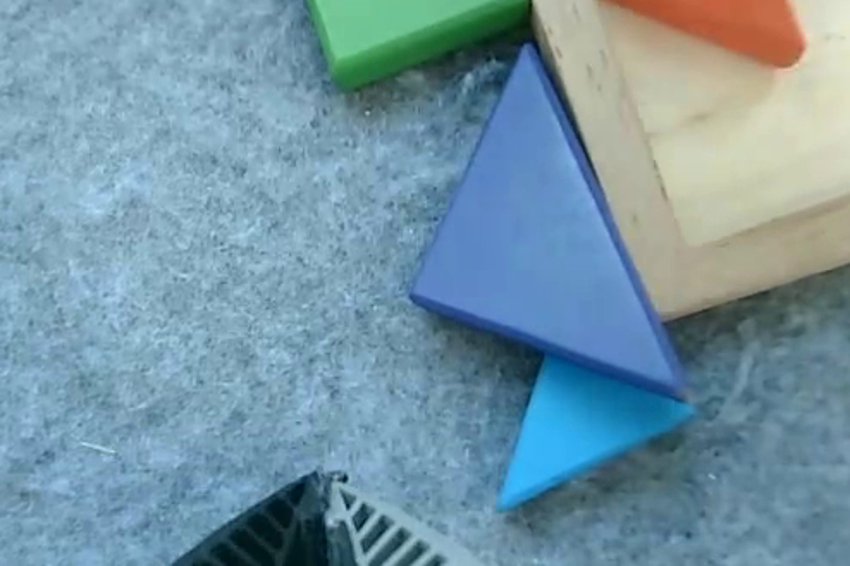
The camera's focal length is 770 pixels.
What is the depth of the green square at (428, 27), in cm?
13.4
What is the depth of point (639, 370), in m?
0.110
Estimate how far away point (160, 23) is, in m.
0.150
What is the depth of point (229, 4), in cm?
14.8
